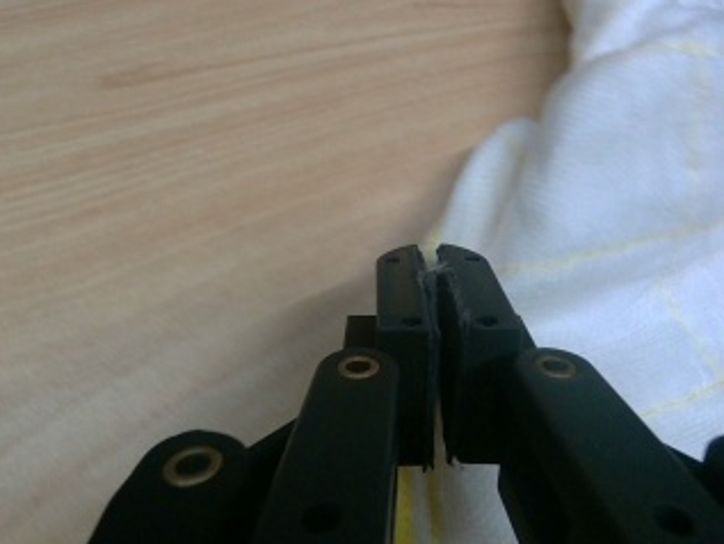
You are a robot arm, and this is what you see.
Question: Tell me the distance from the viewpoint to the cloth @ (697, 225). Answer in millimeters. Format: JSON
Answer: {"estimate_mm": 126}

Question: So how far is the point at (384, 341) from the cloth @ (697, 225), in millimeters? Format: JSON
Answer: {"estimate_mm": 100}

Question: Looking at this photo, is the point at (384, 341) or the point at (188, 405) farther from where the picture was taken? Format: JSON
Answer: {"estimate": "point at (188, 405)"}

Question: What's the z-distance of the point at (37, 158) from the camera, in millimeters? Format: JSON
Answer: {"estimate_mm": 144}

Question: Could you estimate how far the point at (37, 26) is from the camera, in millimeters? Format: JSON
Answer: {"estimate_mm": 170}

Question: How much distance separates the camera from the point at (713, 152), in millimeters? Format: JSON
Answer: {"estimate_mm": 138}

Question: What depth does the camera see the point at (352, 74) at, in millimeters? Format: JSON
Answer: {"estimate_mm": 171}

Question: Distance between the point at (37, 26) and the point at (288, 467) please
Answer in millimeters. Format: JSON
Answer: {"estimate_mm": 185}

